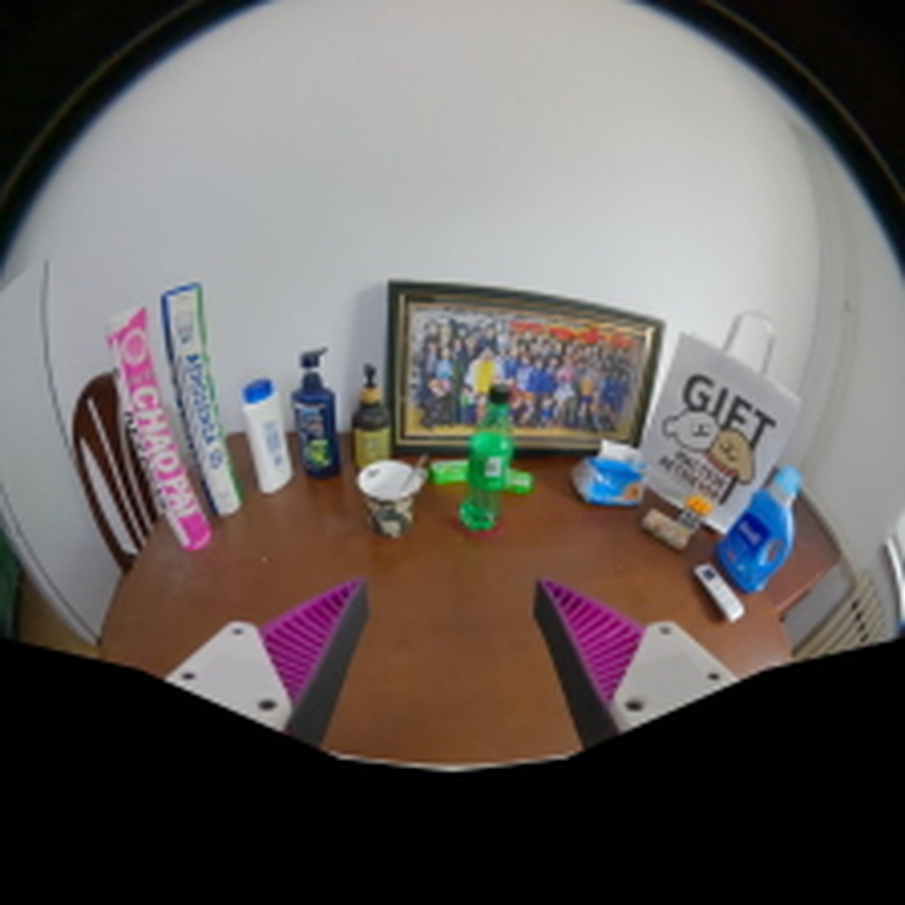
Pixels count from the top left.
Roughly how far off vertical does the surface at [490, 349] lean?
11°
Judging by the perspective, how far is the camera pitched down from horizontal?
34°
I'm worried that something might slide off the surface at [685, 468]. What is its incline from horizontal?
87°
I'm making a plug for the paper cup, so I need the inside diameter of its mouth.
8.4 cm
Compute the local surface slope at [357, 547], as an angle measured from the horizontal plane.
0°
